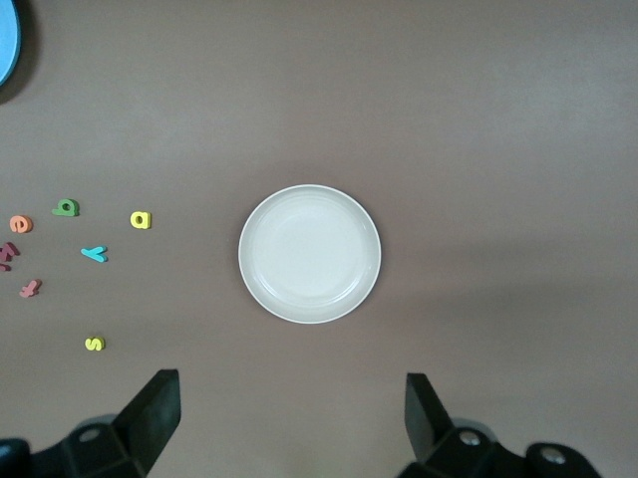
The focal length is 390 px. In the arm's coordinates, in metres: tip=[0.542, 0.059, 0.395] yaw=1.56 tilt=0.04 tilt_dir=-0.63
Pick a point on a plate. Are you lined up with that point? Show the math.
Plate: pixel (309, 243)
Spot straight below the gripper: (318, 240)
Error right in the image ≈ -0.013 m
Error up in the image ≈ -0.004 m
Image right, in the arm's axes = (cos(yaw), sin(yaw)) = (cos(1.56), sin(1.56)) = (0.011, 1.000)
Image up, in the arm's axes = (-sin(yaw), cos(yaw)) = (-1.000, 0.011)
Move = error right × image right + error up × image up = -0.013 × (0.011, 1.000) + (-0.004) × (-1.000, 0.011) = (0.004, -0.013) m
Goal = tip + move = (0.542, 0.059) + (0.004, -0.013) = (0.546, 0.046) m
Distance to move = √(0.004² + (-0.013)²) = 0.014 m
Lined up (within 0.02 m)? 0.014 < 0.02, so yes
